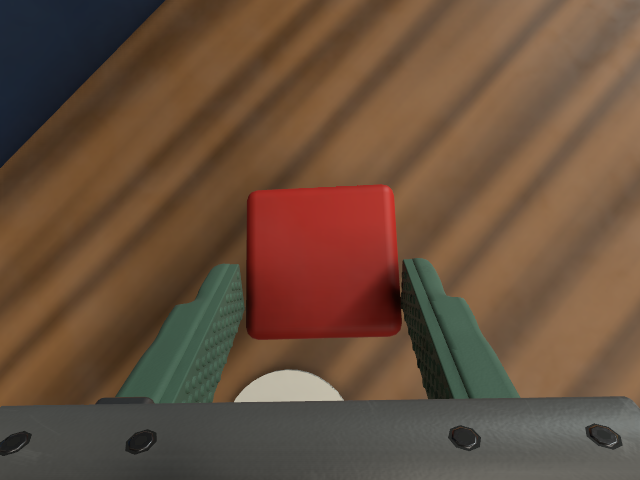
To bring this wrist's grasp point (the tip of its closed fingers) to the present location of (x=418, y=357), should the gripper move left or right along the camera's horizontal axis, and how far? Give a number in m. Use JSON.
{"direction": "right", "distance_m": 0.030}

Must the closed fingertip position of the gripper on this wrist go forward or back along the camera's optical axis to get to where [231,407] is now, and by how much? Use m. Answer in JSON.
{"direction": "back", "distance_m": 0.089}

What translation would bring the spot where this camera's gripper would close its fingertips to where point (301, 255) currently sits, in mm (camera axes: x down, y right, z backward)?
(-11, -8, -2)

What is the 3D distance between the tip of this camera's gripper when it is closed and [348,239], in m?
0.020

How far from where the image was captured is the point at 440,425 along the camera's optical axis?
6.8cm

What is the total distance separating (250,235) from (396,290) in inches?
2.37

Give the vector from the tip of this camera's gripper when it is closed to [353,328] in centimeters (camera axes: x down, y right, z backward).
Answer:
(1.6, 1.2, 0.4)

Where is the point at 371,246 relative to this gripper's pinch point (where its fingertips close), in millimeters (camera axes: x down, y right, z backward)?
(-14, 19, -1)

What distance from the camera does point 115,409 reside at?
7.5 cm

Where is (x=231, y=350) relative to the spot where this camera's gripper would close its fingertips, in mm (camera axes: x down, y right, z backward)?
(62, -64, -145)

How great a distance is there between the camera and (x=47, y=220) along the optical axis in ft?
1.115

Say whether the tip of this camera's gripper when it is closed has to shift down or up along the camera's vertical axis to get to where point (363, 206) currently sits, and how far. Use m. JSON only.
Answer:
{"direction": "up", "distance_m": 0.030}

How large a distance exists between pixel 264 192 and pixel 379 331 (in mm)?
70

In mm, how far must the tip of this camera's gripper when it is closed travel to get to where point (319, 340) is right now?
152

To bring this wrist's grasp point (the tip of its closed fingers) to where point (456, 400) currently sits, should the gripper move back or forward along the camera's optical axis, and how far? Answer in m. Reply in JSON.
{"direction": "back", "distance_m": 0.090}

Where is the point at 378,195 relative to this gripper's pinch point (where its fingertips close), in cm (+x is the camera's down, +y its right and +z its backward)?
(-3.4, 2.2, -0.5)

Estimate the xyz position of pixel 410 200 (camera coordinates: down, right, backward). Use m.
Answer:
(-0.029, 0.067, -0.320)

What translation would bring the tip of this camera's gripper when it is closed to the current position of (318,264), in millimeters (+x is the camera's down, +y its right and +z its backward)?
(-8, -1, -1)

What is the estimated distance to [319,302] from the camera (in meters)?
0.161

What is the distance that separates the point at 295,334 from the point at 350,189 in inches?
2.36
